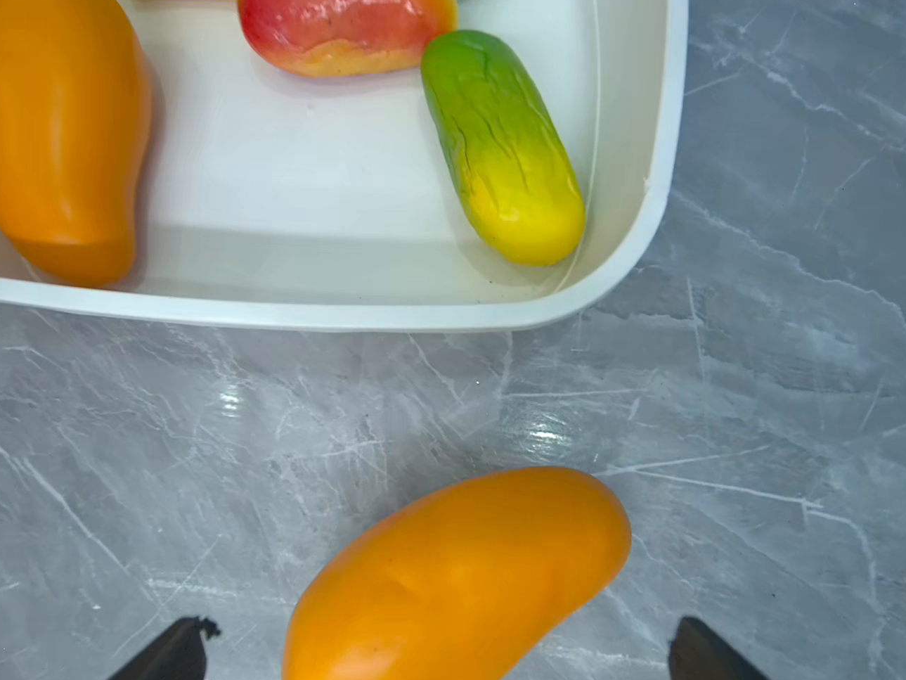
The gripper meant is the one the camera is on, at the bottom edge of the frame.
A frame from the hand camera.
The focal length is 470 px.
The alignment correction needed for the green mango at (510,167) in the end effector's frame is 0.03 meters right and 0.07 meters up.
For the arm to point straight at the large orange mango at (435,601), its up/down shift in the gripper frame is 0.06 meters down.
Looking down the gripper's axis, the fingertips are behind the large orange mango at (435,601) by 0.06 meters.
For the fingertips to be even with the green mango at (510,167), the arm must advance 0.17 meters.
